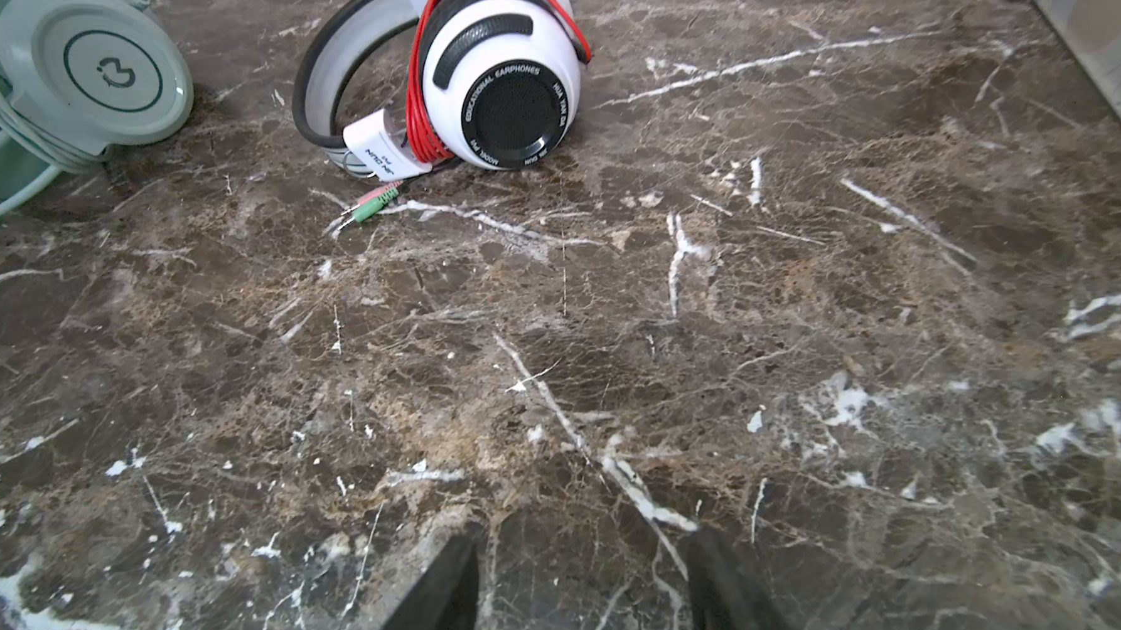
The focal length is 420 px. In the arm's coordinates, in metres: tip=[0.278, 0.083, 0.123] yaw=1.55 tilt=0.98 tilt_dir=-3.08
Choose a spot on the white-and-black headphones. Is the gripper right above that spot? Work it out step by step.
White-and-black headphones: at (499, 56)
Spot straight below the gripper: (608, 559)
Gap right in the image ≈ -0.047 m
Gap up in the image ≈ 0.223 m
Image right, in the arm's axes = (cos(yaw), sin(yaw)) = (cos(1.55), sin(1.55)) = (0.021, 1.000)
Image up, in the arm's axes = (-sin(yaw), cos(yaw)) = (-1.000, 0.021)
Move = gap right × image right + gap up × image up = -0.047 × (0.021, 1.000) + 0.223 × (-1.000, 0.021) = (-0.224, -0.042) m
Target = tip + move = (0.278, 0.083) + (-0.224, -0.042) = (0.054, 0.041) m
Length of the move = √((-0.224)² + (-0.042)²) = 0.228 m
Lined up (within 0.02 m)? 0.228 ≥ 0.02, so no
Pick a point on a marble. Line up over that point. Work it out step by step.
Marble: at (783, 322)
Spot straight below the gripper: (608, 559)
Gap right in the image ≈ 0.101 m
Gap up in the image ≈ 0.107 m
Image right, in the arm's axes = (cos(yaw), sin(yaw)) = (cos(1.55), sin(1.55)) = (0.021, 1.000)
Image up, in the arm's axes = (-sin(yaw), cos(yaw)) = (-1.000, 0.021)
Move = gap right × image right + gap up × image up = 0.101 × (0.021, 1.000) + 0.107 × (-1.000, 0.021) = (-0.105, 0.103) m
Target = tip + move = (0.278, 0.083) + (-0.105, 0.103) = (0.173, 0.186) m
Length of the move = √((-0.105)² + 0.103²) = 0.147 m
Lined up to begin with (within 0.02 m)? 0.147 ≥ 0.02, so no
